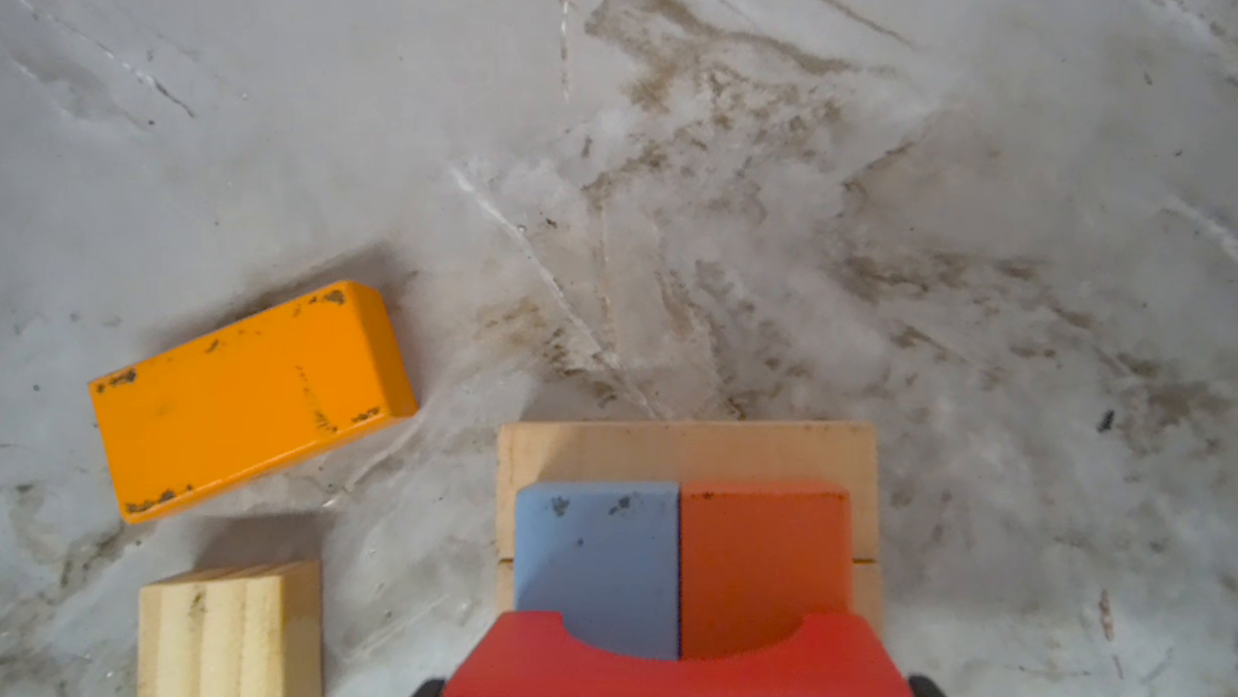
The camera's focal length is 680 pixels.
Q: In this gripper camera view, is the orange block at pixel <293, 382> too wide to fit between fingers that open to 4 centimetres? Answer yes or no.
A: no
Q: In the image, to move the tan wood block at pixel <226, 625> to the orange block at pixel <293, 382>, is the direction down or up?
A: up
